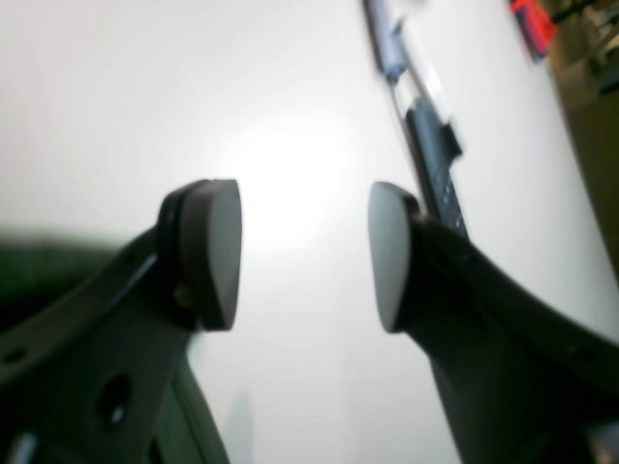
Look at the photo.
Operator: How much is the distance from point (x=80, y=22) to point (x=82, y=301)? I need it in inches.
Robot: Roughly 6.5 inches
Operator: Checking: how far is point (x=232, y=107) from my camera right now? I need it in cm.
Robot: Roughly 21.3 centimeters
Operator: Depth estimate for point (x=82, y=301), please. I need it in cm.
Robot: Roughly 6.6 centimeters
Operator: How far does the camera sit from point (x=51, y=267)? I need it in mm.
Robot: Roughly 133 millimeters
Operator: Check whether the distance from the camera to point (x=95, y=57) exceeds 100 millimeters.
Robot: Yep
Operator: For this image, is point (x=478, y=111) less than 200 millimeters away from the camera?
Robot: Nope
